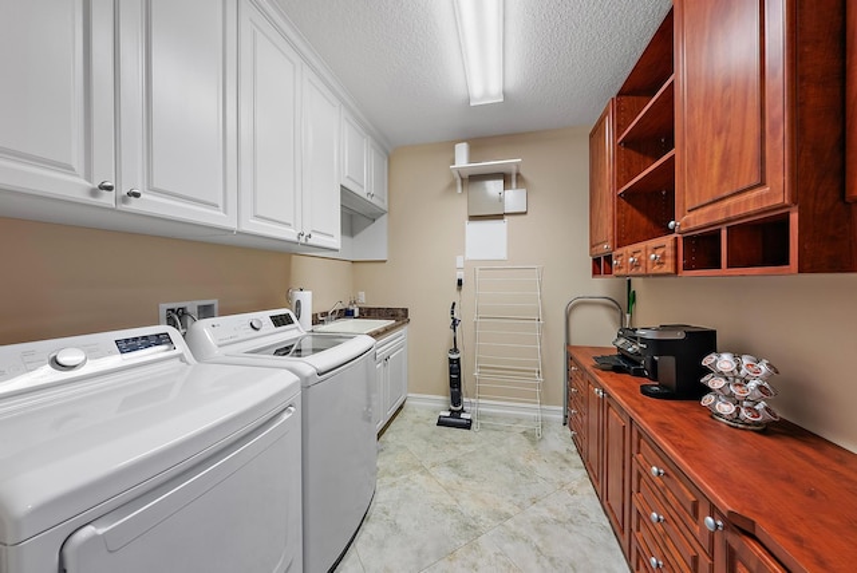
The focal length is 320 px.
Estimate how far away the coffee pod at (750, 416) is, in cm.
109.3
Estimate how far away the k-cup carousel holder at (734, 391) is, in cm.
112.9
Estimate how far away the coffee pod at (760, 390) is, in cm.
108.8
